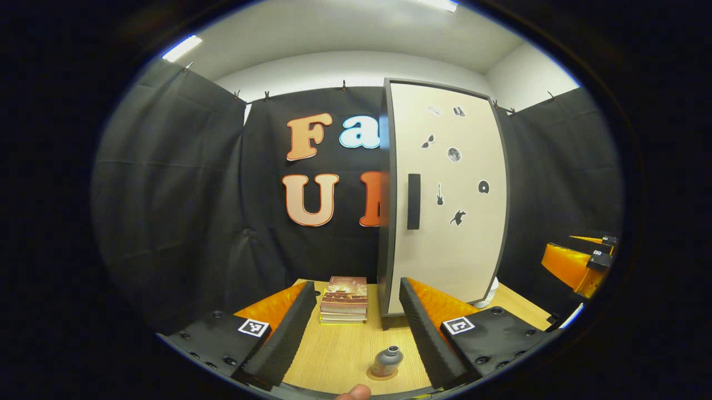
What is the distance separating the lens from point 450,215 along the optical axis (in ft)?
1.409

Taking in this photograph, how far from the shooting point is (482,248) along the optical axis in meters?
0.425

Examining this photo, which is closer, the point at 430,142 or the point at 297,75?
the point at 430,142

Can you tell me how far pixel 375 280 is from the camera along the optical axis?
3.177 ft

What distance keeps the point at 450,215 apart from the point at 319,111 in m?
1.028

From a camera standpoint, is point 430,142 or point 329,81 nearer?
point 430,142

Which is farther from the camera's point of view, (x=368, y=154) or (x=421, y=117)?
(x=368, y=154)

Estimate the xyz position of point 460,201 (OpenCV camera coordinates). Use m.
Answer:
(0.290, -0.003, 0.425)

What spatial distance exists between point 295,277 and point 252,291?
32.1 cm

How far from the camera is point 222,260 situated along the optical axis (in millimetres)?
723

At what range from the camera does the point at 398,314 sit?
456 mm

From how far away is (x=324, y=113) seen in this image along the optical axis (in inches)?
39.18

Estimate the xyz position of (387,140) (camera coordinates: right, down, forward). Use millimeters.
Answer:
(98, -207, 491)

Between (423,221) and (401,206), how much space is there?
74 mm

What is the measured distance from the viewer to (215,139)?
0.721m

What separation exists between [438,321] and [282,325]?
91mm

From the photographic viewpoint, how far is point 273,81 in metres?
1.005

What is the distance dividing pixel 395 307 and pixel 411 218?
0.332 m

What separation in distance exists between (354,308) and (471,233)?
0.487 metres

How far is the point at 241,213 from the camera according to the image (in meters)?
0.903

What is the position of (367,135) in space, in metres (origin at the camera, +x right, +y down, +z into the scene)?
(0.080, -0.445, 0.977)
